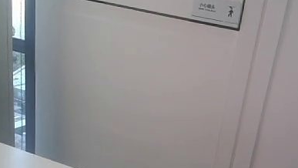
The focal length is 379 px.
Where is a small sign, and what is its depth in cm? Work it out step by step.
Pixel: (216, 8)
Edge pixels: (192, 6), (240, 15)
Span in the image = √((240 − 192)² + (15 − 6)²) = 49 px
Actual span ≈ 15.9 cm
Distance from the camera = focal length × actual span / span in the image = 379 × 15.9 / 49 = 123.0 cm
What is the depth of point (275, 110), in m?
1.216
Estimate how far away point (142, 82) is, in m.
1.387
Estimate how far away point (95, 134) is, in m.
1.553
